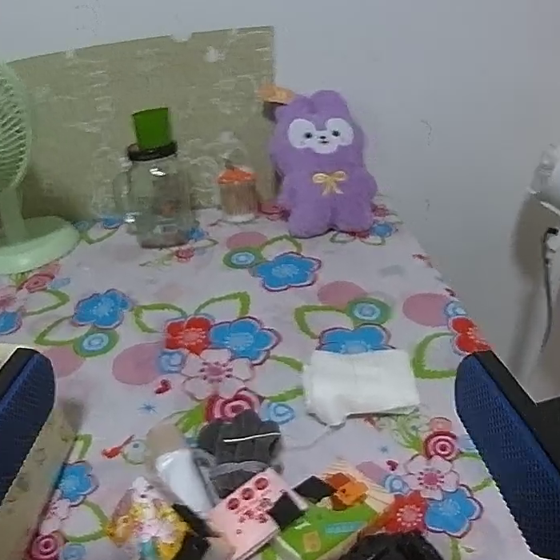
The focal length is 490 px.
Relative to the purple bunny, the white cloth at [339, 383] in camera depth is closer.
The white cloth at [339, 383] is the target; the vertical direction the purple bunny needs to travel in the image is down.
